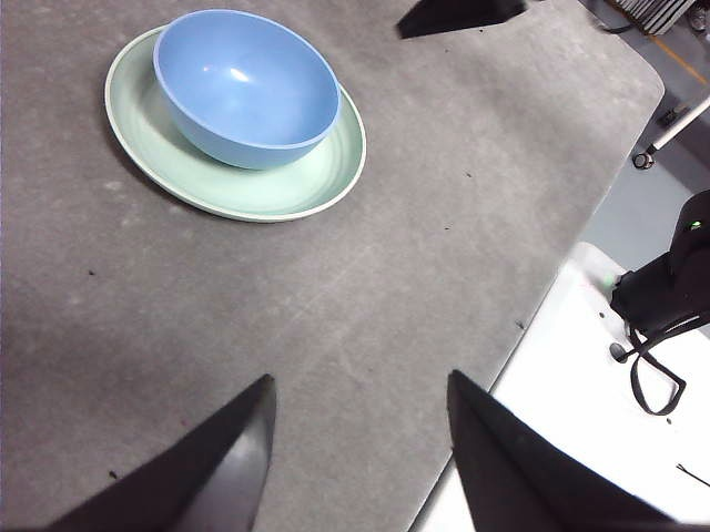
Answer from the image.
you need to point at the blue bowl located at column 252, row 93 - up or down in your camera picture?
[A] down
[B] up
[B] up
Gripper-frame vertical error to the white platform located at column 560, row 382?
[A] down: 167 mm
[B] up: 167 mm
[A] down: 167 mm
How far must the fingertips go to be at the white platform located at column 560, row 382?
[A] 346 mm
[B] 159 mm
[A] 346 mm
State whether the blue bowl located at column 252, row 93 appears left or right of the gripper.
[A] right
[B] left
[B] left
